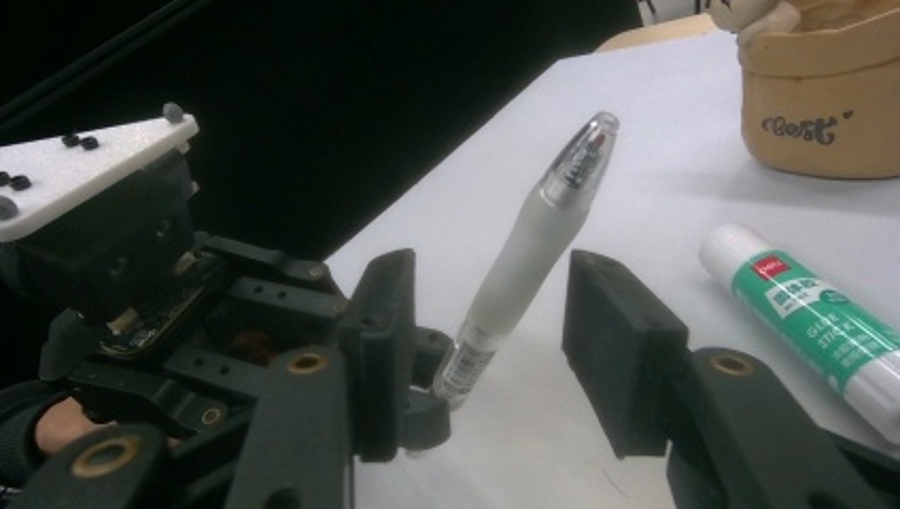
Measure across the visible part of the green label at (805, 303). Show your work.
True size ≈ 5.3 cm
Edge pixels: (755, 256), (866, 361)
Size in the image = √((866 - 755)² + (361 - 256)²) = 153 px
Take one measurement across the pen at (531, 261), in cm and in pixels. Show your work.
True size ≈ 1.1 cm
Edge pixels: (506, 244), (548, 272)
Size in the image = √((548 - 506)² + (272 - 244)²) = 50 px
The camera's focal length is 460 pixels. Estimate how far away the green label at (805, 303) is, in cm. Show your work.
Distance = focal length × true size / size in the image = 460 × 5.3 / 153 = 15.9 cm
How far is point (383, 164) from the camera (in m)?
1.234
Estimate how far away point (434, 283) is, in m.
0.349
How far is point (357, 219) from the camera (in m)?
1.230
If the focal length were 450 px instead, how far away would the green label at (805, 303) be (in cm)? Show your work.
Distance = focal length × true size / size in the image = 450 × 5.3 / 153 = 15.6 cm
